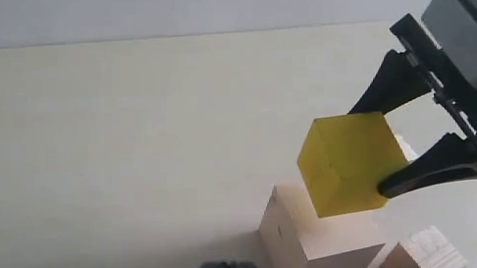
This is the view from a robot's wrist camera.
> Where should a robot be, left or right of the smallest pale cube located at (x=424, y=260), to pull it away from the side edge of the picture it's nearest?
Left.
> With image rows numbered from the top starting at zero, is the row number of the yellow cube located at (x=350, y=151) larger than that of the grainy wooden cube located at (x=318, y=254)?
No.
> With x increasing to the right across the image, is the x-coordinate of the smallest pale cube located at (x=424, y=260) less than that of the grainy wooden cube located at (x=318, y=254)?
No.
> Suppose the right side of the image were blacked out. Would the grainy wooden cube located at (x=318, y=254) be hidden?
Yes.
